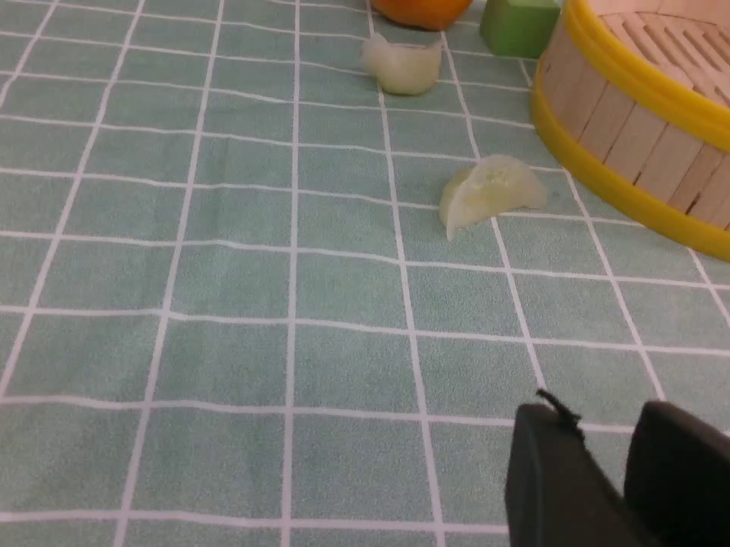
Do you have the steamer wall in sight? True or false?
True
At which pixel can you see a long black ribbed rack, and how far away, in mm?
The camera can't see the long black ribbed rack from here.
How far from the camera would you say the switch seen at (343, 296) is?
I don't see any switch in this image.
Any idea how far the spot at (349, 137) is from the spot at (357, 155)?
15 mm
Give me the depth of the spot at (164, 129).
336 mm
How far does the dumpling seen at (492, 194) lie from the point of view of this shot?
333 mm
